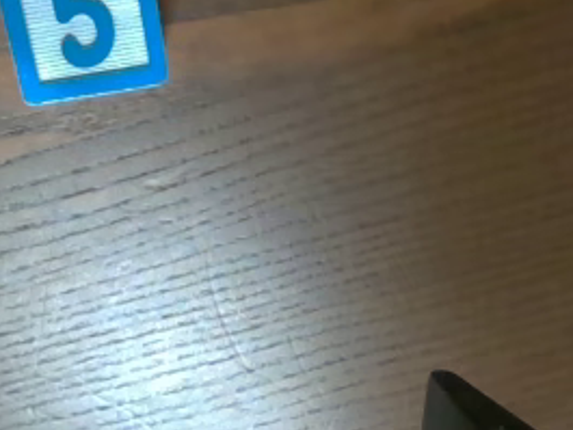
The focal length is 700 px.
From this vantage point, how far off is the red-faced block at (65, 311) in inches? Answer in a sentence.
I can't find the red-faced block in this picture.

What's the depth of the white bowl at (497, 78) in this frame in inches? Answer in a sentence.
I don't see any white bowl in this image.

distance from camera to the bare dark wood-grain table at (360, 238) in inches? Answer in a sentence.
Looking through the camera, the bare dark wood-grain table at (360, 238) is about 7.8 inches away.

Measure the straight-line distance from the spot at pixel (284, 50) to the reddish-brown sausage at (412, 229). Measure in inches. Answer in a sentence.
I can't see the reddish-brown sausage here.

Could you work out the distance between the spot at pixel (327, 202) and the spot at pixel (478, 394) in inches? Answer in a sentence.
Taking depth into account, the spot at pixel (327, 202) and the spot at pixel (478, 394) are 4.2 inches apart.

